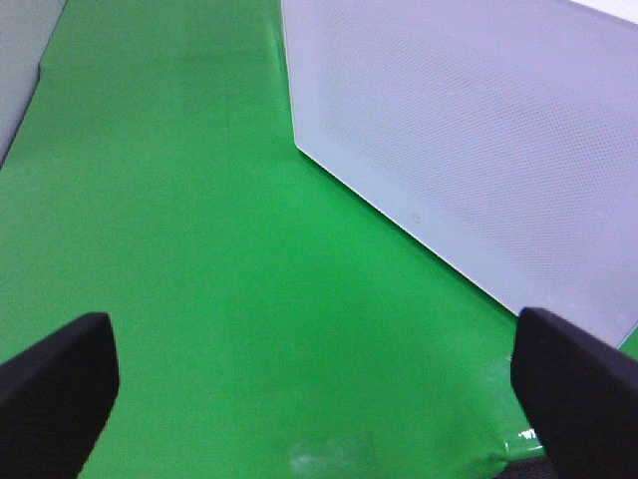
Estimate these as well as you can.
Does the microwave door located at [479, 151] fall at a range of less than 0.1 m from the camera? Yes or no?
No
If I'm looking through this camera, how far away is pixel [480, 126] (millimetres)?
298 mm
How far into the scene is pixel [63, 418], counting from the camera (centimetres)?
9.7 cm
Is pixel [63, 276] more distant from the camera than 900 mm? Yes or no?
No
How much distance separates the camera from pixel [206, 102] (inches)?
24.2 in
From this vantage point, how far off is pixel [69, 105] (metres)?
0.626 m
